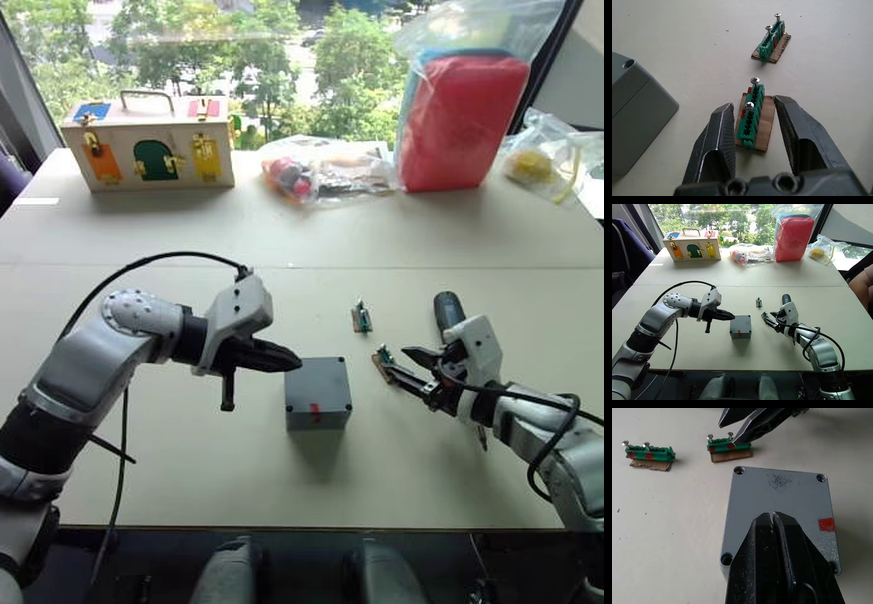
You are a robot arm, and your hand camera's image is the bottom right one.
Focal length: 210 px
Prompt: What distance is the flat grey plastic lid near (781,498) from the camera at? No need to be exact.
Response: 14 centimetres

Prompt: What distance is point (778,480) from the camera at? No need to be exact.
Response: 15 centimetres

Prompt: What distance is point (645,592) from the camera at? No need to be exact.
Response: 17 centimetres

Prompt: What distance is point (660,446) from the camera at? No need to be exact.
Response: 24 centimetres

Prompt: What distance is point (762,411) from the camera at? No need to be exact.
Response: 19 centimetres

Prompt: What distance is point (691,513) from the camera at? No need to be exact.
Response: 20 centimetres

